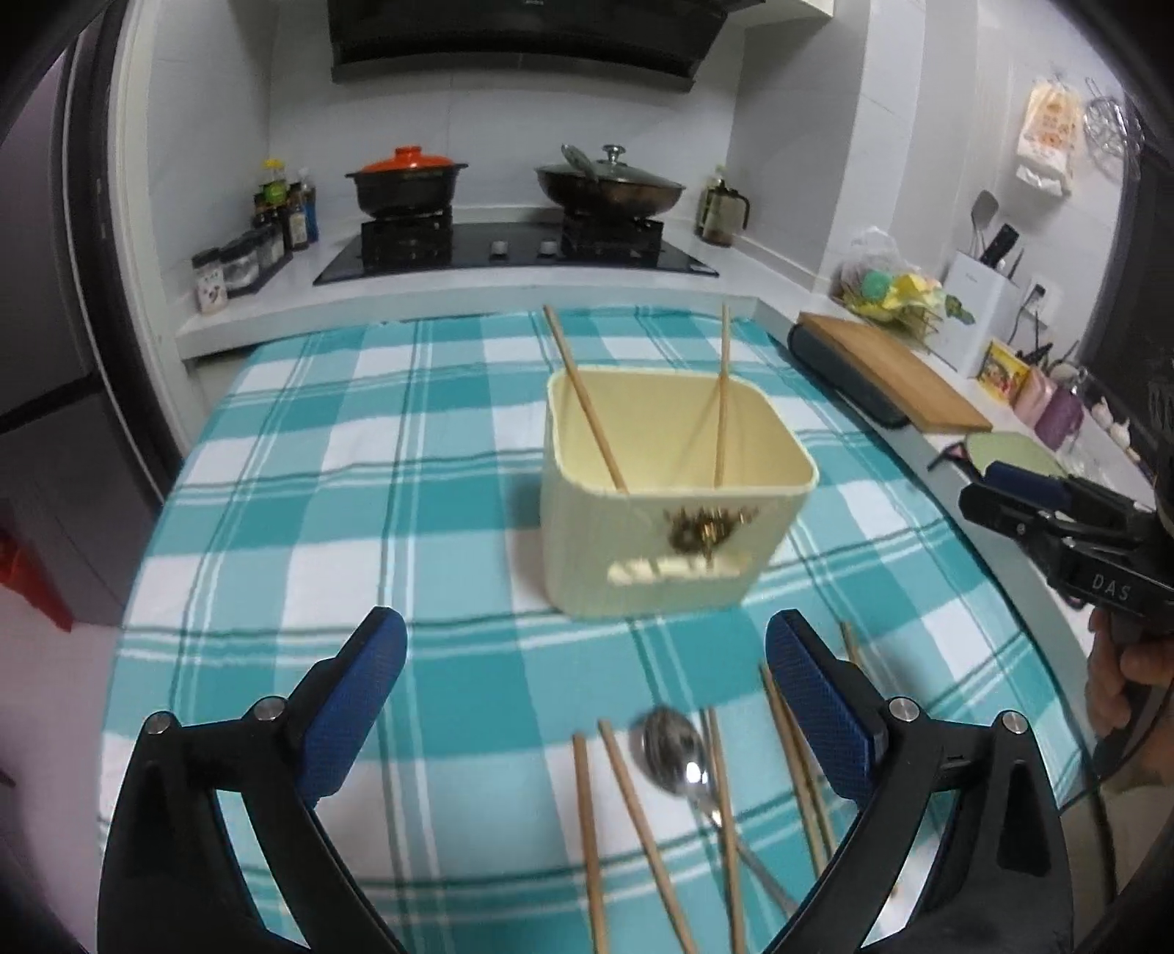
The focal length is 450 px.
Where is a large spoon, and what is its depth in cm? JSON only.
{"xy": [674, 753], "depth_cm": 21.7}
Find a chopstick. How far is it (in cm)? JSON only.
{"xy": [601, 435], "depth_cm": 30.2}
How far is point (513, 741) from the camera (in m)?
0.232
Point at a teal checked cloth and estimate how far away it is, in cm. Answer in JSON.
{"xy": [365, 468], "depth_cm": 38.2}
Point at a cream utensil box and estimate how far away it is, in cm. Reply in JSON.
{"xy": [674, 544], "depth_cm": 24.9}
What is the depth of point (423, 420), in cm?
44.3
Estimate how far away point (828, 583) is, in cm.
34.0
